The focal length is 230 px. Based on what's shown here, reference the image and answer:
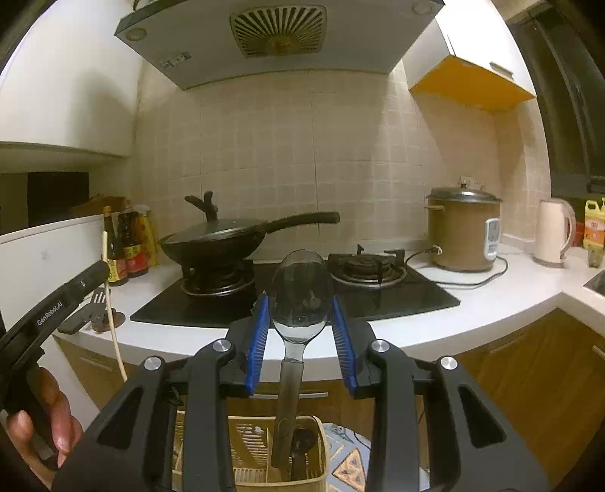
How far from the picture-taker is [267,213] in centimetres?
85.8

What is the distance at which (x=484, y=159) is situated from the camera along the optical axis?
804 millimetres

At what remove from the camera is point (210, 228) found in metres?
0.529

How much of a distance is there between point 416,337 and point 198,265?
1.673ft

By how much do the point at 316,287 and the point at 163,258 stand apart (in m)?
0.959

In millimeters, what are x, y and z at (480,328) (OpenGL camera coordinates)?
(325, -148, -310)

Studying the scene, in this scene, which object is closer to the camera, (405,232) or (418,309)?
(418,309)

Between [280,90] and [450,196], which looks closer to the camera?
[450,196]

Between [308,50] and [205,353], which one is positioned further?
[308,50]

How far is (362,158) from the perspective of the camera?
819mm

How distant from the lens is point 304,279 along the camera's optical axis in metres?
0.132

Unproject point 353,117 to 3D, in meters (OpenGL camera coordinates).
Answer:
(0.203, 0.497, -0.786)

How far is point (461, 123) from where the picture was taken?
30.50 inches

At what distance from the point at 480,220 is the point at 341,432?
620 mm

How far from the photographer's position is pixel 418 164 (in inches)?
32.29

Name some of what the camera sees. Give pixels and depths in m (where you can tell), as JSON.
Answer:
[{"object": "large metal spoon", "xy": [301, 291], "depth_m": 0.129}, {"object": "black hob", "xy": [397, 295], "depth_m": 0.477}, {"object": "chopstick", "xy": [112, 326]}, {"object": "beige slotted utensil basket", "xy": [250, 479]}, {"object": "rice cooker", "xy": [463, 235], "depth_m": 0.547}]

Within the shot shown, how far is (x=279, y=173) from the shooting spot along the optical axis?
830mm

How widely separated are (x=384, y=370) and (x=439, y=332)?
0.348 metres
